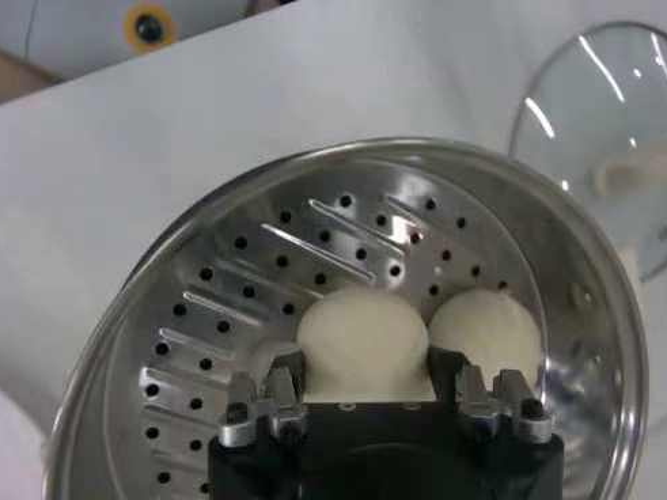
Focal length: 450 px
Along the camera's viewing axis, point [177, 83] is 36.5 centimetres out.
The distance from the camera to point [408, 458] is 13.1 centimetres.
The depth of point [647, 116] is 49.2 centimetres.
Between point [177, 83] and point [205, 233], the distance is 18.8 centimetres.
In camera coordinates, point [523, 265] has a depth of 28.9 centimetres.
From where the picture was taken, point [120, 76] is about 35.4 centimetres away.
